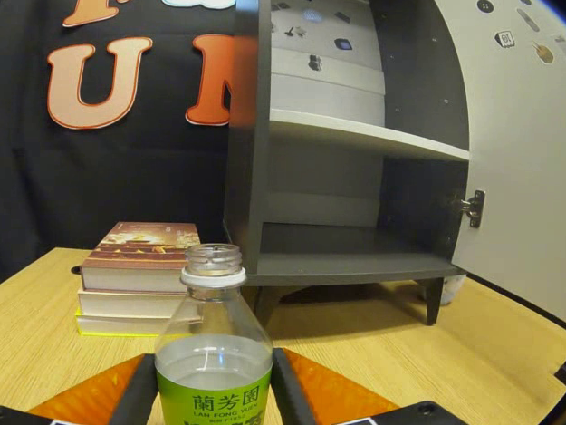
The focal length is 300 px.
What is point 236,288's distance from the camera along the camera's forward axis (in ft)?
0.406

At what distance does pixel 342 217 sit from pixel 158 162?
0.476 m

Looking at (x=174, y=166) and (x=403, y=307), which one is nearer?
(x=403, y=307)

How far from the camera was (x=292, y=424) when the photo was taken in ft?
0.267

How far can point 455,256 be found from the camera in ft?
1.370

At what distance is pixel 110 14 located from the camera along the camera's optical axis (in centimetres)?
55.7

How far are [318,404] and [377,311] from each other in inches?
18.59

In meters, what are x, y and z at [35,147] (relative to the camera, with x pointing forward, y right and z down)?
(0.583, -0.684, -0.230)

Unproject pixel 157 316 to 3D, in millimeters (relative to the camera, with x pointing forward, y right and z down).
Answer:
(357, -172, 169)

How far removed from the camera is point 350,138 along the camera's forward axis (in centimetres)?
40.5

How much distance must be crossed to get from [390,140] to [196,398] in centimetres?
38.4

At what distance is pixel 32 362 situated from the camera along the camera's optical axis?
0.212m

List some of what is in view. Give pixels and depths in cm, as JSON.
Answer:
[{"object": "open cabinet", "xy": [340, 122], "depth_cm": 33.5}, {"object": "table", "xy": [14, 349], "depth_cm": 21.9}, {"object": "bottle", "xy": [214, 367], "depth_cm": 10.3}]

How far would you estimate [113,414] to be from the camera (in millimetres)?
65

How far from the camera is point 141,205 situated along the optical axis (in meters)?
0.691

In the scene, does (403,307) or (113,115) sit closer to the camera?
(403,307)

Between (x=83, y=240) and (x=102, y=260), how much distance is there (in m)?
0.460
